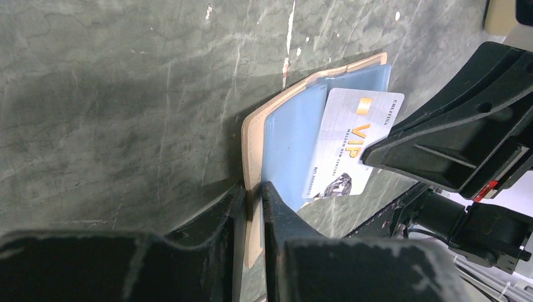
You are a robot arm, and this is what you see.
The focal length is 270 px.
(1) If I pad the canvas so the whitish credit card at (361, 110) ends up centred, which side needs no padding, left or right?
Solution: left
(2) Which direction, right or left, do you sweep the whitish credit card at (361, 110) to get it closer to the gripper, as the camera sees it?
Solution: left
